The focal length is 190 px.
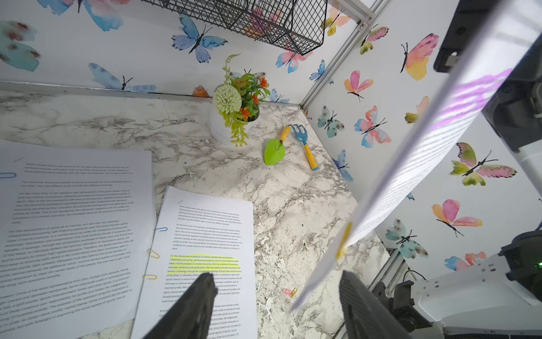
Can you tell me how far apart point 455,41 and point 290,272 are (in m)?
0.48

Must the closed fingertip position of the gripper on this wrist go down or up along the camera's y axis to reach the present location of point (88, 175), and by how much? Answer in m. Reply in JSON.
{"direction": "up", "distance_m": 0.046}

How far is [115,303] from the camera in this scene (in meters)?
0.30

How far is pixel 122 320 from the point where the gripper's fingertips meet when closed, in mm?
351

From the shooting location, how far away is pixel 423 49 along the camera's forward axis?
62.6cm

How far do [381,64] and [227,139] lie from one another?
64.1 centimetres

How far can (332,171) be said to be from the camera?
79.9 centimetres

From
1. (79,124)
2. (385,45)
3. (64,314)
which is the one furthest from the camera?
(385,45)

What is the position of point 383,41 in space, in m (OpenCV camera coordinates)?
(0.408, -0.456, 0.703)

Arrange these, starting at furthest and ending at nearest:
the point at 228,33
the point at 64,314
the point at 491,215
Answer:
the point at 491,215
the point at 228,33
the point at 64,314

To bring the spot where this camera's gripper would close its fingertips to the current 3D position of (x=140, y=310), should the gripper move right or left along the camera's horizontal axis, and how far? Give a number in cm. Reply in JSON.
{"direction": "left", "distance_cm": 21.9}

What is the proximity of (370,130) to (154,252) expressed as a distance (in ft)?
2.67

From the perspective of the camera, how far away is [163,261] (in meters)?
0.36

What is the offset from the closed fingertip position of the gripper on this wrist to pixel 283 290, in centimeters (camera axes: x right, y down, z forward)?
(2.4, 21.0, 35.4)

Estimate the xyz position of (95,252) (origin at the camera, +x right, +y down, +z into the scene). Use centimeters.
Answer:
(-29.7, 12.5, 31.6)

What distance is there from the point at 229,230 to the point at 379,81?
744mm

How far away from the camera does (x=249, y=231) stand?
1.563 feet

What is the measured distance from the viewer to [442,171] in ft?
2.08

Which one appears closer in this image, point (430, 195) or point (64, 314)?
point (64, 314)

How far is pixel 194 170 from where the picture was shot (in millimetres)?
479

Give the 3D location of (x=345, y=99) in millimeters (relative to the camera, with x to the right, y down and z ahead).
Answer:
(320, -303, 839)

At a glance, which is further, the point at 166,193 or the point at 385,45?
the point at 385,45

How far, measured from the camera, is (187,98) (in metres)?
0.59

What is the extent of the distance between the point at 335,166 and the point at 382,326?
0.81 metres

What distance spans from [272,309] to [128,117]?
0.54 meters

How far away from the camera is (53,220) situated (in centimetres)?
30.9

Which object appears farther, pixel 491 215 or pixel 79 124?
pixel 491 215
